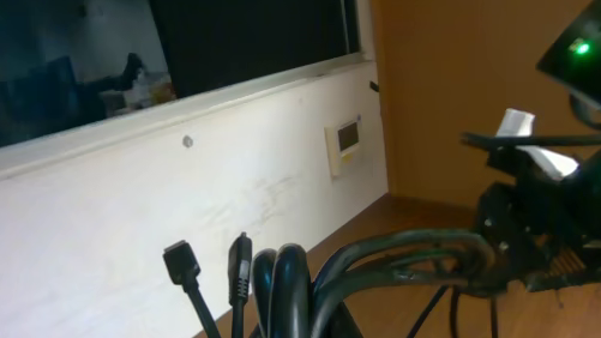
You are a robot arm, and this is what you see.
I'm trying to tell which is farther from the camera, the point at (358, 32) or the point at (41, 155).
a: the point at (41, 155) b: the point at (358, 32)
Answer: b
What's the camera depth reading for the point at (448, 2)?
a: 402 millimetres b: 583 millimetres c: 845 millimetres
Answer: c
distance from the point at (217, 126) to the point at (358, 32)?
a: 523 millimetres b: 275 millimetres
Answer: a
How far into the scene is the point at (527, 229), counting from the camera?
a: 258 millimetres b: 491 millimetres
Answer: a
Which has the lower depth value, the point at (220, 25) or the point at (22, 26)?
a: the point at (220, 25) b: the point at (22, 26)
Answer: b
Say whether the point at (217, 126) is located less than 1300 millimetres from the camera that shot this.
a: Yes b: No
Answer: a
